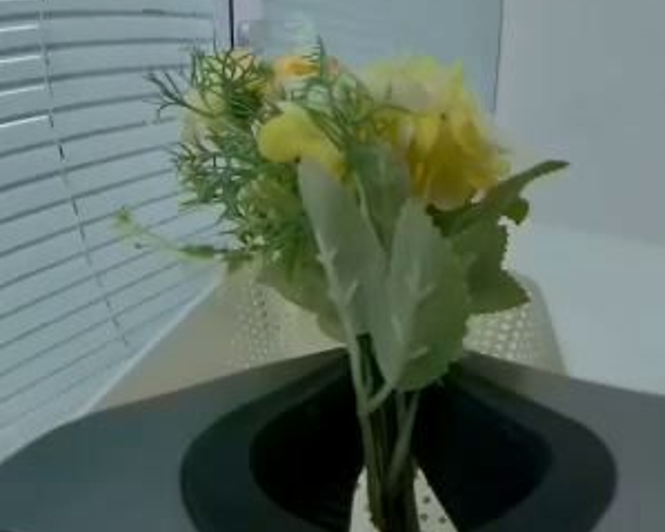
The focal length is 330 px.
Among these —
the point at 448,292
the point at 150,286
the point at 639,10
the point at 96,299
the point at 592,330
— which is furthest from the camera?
the point at 639,10

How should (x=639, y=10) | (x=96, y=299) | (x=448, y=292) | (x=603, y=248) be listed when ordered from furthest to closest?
(x=639, y=10) → (x=603, y=248) → (x=96, y=299) → (x=448, y=292)

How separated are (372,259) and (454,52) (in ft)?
2.647

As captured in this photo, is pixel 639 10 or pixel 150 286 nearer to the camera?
pixel 150 286

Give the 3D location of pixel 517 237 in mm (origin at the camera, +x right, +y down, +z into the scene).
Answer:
(342, -44, 566)

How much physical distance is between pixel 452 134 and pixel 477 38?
936 mm

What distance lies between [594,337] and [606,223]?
3.699 ft

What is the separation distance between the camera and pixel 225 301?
27.1cm

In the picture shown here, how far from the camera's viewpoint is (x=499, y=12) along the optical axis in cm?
83.0

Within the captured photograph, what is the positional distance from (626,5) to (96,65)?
146.6cm

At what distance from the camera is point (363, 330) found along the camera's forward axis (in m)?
0.087

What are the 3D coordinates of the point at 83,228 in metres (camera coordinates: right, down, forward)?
(-0.199, -0.021, 0.243)

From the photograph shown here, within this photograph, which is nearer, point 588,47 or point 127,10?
point 127,10

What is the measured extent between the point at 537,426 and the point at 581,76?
134.3 cm

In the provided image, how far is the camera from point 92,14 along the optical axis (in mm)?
179

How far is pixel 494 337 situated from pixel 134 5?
15.95 inches

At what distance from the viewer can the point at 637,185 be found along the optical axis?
0.969m

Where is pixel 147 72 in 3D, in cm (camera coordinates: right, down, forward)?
(-15.7, -14.9, 23.2)

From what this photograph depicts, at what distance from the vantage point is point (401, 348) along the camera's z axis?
0.078 metres

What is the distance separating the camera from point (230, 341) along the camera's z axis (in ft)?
0.919

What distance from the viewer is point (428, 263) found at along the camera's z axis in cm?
7.2

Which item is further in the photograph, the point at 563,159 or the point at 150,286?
the point at 563,159

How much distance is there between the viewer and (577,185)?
3.529ft
